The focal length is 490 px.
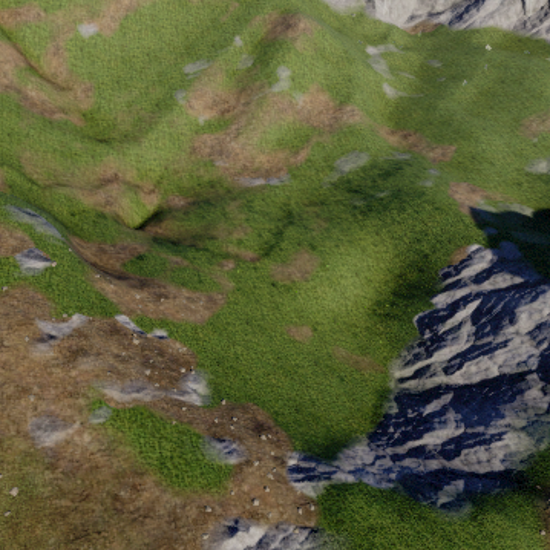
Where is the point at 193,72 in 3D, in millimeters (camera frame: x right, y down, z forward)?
(-8520, -20781, 49233)

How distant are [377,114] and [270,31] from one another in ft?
48.8

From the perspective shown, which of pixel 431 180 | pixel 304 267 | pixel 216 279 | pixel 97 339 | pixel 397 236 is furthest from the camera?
pixel 431 180

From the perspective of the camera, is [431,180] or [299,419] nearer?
[299,419]

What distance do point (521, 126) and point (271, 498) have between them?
159ft

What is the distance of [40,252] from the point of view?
80.7ft

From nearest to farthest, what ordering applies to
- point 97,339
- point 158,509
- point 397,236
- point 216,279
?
point 158,509 < point 97,339 < point 216,279 < point 397,236

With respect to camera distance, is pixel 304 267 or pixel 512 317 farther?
pixel 304 267

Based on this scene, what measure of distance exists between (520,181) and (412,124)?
1212 cm

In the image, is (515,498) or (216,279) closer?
(515,498)

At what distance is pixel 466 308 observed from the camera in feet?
113

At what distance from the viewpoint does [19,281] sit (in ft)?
72.9

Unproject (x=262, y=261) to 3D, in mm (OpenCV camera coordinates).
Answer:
(-1101, -1035, 36028)

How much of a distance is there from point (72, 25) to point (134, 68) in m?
7.24

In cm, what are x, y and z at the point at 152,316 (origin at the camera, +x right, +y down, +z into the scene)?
(-693, 229, 2668)

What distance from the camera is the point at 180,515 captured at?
16947 mm

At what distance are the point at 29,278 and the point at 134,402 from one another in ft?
27.8

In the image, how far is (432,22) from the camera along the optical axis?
67806mm

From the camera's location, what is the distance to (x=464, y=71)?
60265 millimetres

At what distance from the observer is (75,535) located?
1508cm

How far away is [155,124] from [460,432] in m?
35.4

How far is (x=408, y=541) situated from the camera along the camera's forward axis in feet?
63.5

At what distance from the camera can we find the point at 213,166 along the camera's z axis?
147ft
